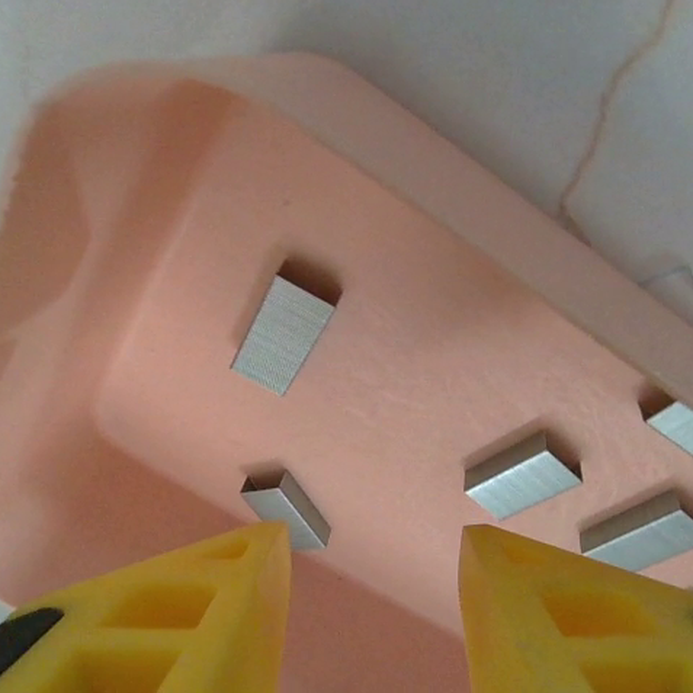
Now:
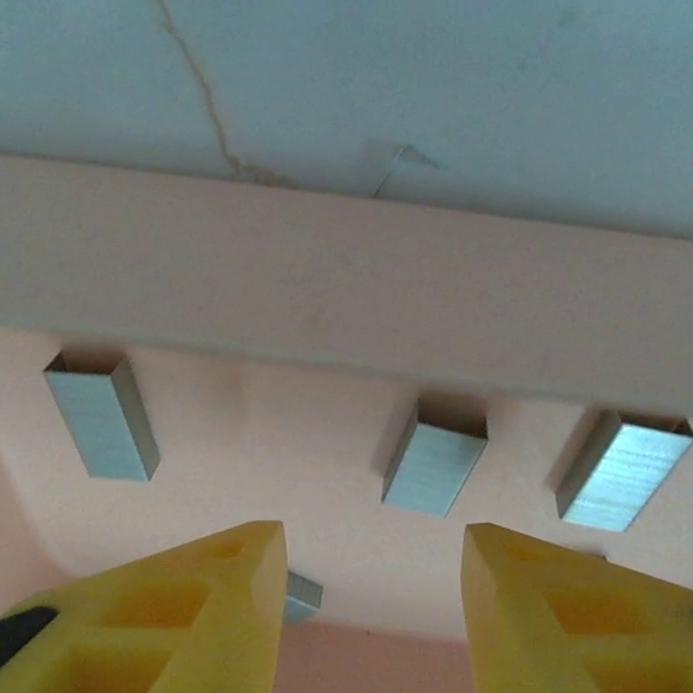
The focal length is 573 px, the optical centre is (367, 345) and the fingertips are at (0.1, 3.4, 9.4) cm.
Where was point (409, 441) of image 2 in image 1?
[525, 459]
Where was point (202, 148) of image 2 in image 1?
[550, 187]
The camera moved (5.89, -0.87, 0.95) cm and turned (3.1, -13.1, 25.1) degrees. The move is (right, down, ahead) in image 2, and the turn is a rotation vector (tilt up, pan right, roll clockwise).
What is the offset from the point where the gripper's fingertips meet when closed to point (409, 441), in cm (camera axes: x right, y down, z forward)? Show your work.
In image 1: (525, 459)
Lens distortion: small
Corrected for the turn = (525, 459) rotated by (-3.1, 13.1, -25.1) degrees = (723, 387)
Disparity in x = 723 - 409 = 314 px
Pixels from centre = 723 - 367 = 356 px
Depth = (focal length × move right - pixels from centre × move ahead) / disparity = (573 × 5.89 - 356 × 0.95) / 314 = (3374.97 - 338.2) / 314 = 3036.77 / 314 = 9.7 cm
Right of the camera = (x - centre x) × depth / focal length = (409 - 367) × 9.7 / 573 = 0.7 cm
Down from the camera = (y - centre y) × depth / focal length = (441 - 345) × 9.7 / 573 = 1.6 cm
From the fingertips = (right, down, depth) - fingertips = (0.7, 1.6, 9.7) - (0.1, 3.4, 9.4) = (0.6, -1.8, 0.3) cm
Would the fingertips close on that exact spot? maybe
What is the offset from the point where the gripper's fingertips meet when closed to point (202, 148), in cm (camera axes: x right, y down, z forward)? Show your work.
In image 1: (550, 187)
Lens distortion: small
Corrected for the turn = (550, 187) rotated by (-3.1, 13.1, -25.1) degrees = (611, 110)
Disparity in x = 611 - 202 = 409 px
Pixels from centre = 611 - 367 = 244 px
Depth = (focal length × move right - pixels from centre × move ahead) / disparity = (573 × 5.89 - 244 × 0.95) / 409 = (3374.97 - 231.8) / 409 = 3143.17 / 409 = 7.7 cm
Right of the camera = (x - centre x) × depth / focal length = (202 - 367) × 7.7 / 573 = -2.2 cm
Down from the camera = (y - centre y) × depth / focal length = (148 - 345) × 7.7 / 573 = -2.6 cm
From the fingertips = (right, down, depth) - fingertips = (-2.2, -2.6, 7.7) - (0.1, 3.4, 9.4) = (-2.3, -6.0, -1.7) cm
Would the fingertips close on that exact spot? no
